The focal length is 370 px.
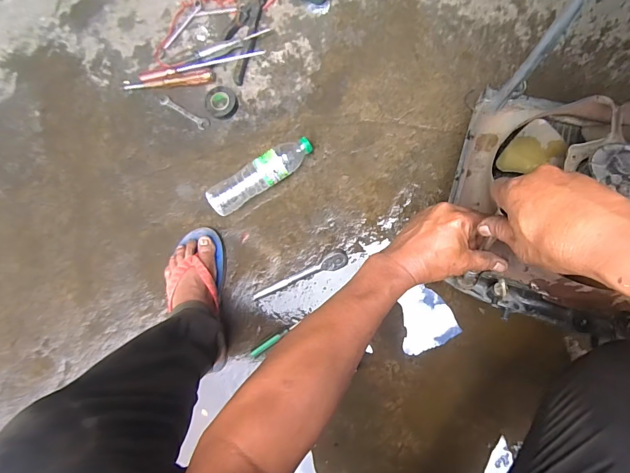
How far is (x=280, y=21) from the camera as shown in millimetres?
786

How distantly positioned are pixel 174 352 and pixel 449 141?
0.595 metres

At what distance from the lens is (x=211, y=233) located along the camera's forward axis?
72.8cm

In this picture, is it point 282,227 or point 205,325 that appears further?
point 282,227

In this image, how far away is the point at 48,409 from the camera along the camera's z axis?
0.929 feet

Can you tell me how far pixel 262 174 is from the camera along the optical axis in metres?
0.694

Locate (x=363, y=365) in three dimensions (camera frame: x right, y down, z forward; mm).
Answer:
(90, 236, 664)

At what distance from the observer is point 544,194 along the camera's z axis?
0.274 m

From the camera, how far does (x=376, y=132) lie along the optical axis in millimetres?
716

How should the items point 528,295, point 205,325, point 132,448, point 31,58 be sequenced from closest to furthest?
point 132,448 < point 528,295 < point 205,325 < point 31,58

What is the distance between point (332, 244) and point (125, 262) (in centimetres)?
41.1

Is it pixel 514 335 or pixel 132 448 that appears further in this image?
pixel 514 335

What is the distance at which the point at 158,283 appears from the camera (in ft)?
2.451

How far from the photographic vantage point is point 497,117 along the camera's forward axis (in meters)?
0.561

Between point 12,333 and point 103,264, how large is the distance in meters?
0.215

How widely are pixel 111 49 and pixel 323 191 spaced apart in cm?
57.8

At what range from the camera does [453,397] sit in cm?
63.1

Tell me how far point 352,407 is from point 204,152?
0.569 m

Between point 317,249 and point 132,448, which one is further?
point 317,249

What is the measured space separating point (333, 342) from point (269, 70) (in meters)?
0.643

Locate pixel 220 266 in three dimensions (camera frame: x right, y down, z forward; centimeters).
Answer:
(-17.9, 5.7, 72.2)

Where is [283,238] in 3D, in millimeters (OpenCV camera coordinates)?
(-59, 4, 720)

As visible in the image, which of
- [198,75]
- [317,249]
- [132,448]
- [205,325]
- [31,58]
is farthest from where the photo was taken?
[31,58]
